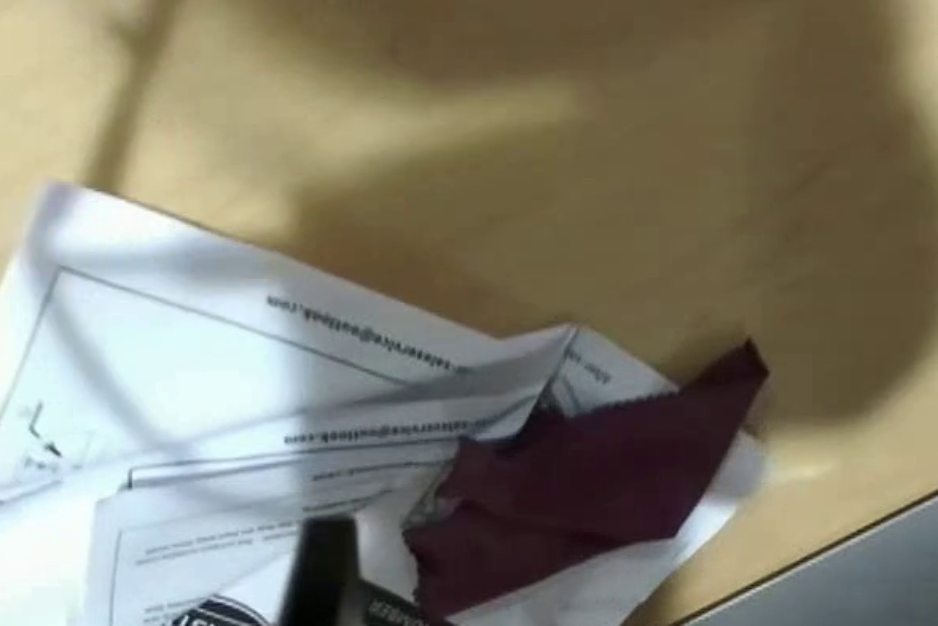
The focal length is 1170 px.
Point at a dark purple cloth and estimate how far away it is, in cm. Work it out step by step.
Location: (593, 485)
Opposite edges: (409, 542), (740, 424)
Size in pixels = √((740 - 409)² + (542 - 424)²) = 351 px
Physical size ≈ 13.4 cm
Distance from the camera = focal length × physical size / size in pixels = 1170 × 13.4 / 351 = 44.7 cm
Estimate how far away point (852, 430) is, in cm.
46.0
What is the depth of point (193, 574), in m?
0.441
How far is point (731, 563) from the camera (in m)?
0.486
